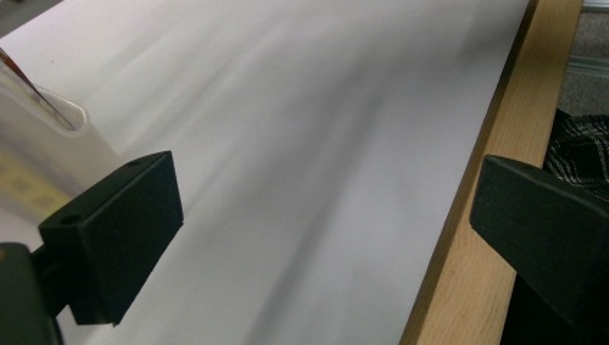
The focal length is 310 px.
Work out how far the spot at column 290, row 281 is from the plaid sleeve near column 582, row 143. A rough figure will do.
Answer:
176 millimetres
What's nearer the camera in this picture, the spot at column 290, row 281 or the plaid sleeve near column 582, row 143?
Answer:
the spot at column 290, row 281
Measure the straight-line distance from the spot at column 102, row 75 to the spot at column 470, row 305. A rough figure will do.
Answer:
317 millimetres
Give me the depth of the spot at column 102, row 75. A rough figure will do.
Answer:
272 millimetres
